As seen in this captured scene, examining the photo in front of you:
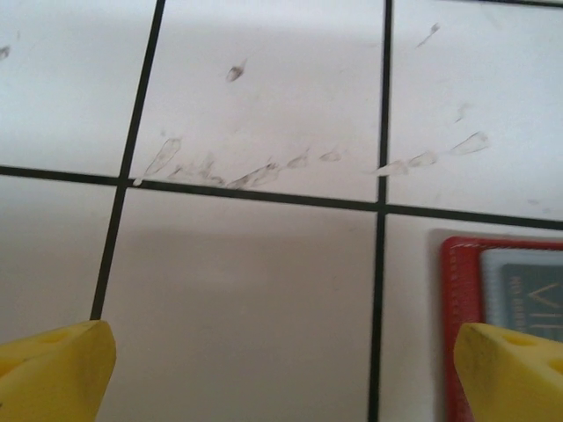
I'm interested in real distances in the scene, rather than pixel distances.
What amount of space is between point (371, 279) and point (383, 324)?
0.054 feet

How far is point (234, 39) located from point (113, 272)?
0.351 ft

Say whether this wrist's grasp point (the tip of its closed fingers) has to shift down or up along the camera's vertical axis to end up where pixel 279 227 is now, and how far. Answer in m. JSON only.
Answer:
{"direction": "up", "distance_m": 0.029}

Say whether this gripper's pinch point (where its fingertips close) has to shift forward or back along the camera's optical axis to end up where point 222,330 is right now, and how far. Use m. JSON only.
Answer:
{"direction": "forward", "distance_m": 0.028}

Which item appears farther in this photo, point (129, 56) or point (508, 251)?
point (129, 56)

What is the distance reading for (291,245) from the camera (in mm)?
129

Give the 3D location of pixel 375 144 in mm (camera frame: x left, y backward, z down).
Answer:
(-38, -138, -27)

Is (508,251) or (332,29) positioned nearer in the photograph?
(508,251)

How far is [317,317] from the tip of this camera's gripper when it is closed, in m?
0.032

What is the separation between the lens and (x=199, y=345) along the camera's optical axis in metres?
0.121

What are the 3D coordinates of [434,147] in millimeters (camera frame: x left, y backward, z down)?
(-61, -137, -26)

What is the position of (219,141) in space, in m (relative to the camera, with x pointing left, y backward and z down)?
(0.024, -0.138, -0.028)

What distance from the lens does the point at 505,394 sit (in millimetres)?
74

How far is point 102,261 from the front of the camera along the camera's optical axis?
0.417 feet

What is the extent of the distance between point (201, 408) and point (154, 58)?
0.137 metres

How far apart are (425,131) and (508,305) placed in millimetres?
70

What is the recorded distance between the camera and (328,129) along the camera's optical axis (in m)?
0.139

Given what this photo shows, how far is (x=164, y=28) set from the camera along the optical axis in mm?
149

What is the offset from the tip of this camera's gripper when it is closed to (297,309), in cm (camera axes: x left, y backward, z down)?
(-0.5, -3.0, 0.0)

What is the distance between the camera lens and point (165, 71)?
0.144 meters

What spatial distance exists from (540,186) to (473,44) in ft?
0.217

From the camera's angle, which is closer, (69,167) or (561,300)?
(561,300)

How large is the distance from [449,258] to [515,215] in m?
0.034

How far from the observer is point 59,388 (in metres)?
0.073

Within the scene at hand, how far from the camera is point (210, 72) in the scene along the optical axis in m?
0.144
